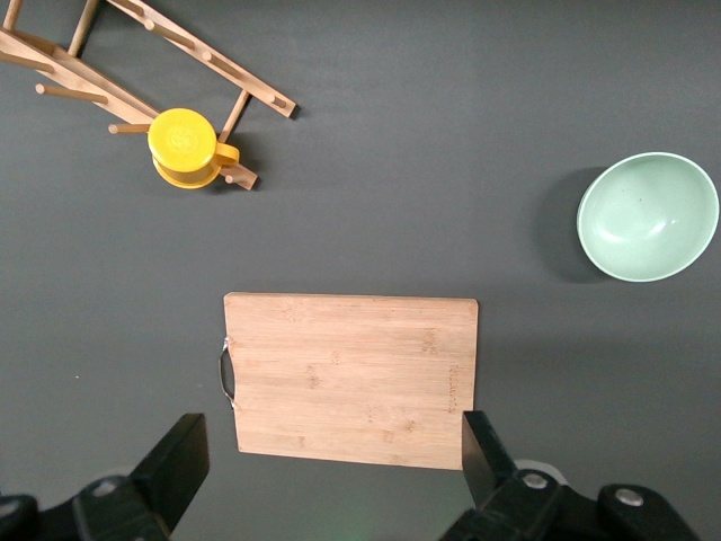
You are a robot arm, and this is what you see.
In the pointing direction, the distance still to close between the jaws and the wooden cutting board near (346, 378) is 40.9 cm.
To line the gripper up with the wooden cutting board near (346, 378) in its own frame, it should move 1.4 cm to the left and 11.1 cm down.
